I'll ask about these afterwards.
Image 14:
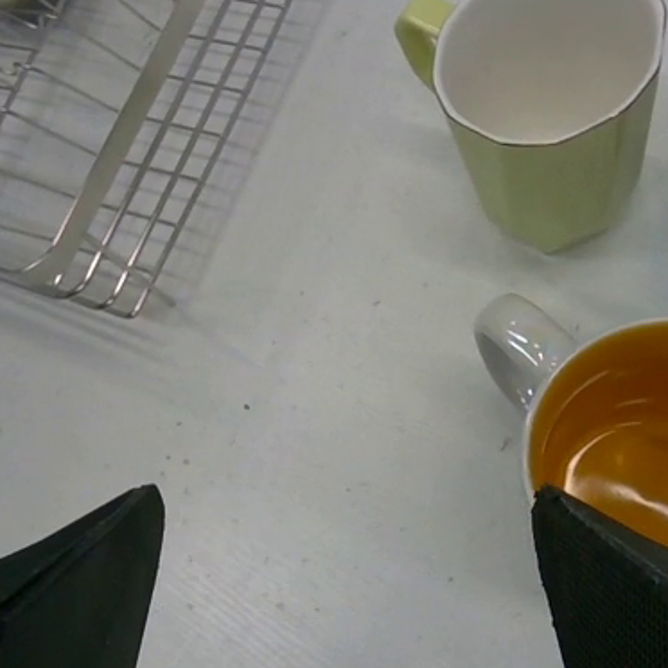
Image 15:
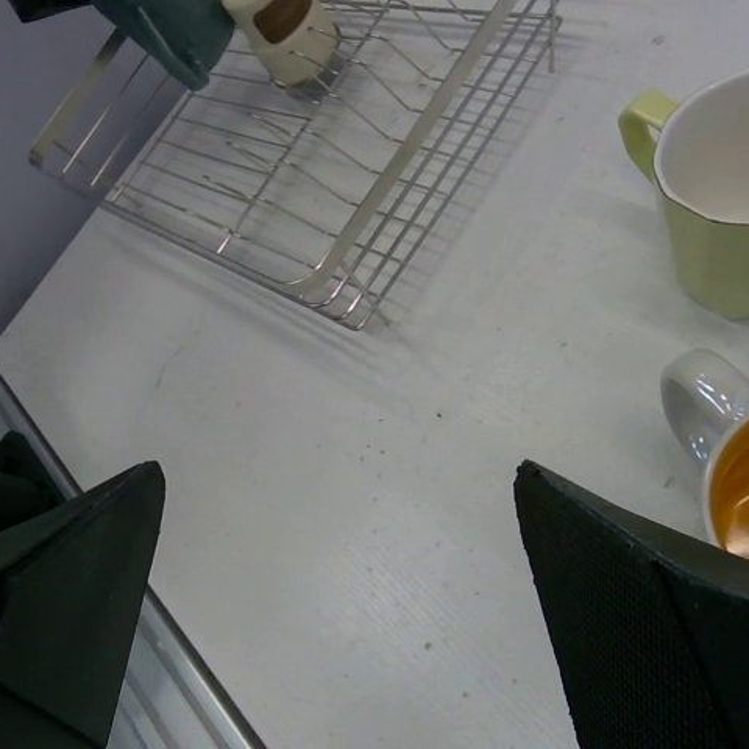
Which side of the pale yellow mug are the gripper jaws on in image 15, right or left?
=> Left
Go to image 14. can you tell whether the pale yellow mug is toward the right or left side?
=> Right
